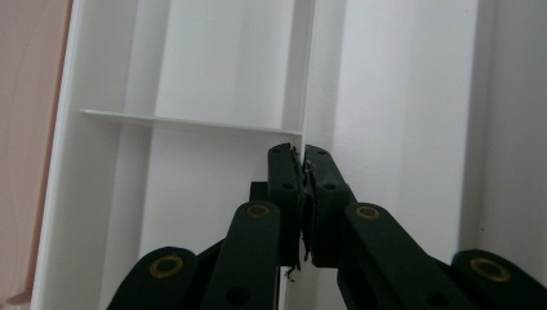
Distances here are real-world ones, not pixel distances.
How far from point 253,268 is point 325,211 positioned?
3.1 centimetres

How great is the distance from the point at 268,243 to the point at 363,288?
2.6cm

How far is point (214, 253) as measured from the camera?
0.068m

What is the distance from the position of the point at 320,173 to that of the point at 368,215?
0.021 metres

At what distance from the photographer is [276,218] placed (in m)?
0.070

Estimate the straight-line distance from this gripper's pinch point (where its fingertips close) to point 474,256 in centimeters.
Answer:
6.5

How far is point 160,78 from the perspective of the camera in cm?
16.8

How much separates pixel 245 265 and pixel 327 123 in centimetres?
12.1

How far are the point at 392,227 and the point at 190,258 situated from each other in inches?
1.85

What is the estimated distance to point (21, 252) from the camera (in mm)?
127

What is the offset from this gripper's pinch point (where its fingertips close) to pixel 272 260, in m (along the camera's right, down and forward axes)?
(-0.010, 0.014, -0.057)

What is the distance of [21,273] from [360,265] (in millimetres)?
144

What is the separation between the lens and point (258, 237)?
63 mm

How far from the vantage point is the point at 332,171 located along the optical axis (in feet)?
0.295

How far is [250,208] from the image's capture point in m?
0.074

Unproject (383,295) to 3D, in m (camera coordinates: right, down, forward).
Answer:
(0.021, 0.027, 0.053)

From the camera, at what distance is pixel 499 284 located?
0.053 meters

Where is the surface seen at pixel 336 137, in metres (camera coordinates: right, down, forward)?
(0.036, -0.010, 0.163)

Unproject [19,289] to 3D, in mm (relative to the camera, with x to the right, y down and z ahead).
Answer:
(-109, 58, 120)

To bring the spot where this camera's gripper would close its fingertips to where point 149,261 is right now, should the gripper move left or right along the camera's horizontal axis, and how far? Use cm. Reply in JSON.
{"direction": "left", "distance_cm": 3.5}

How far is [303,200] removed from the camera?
0.085 m
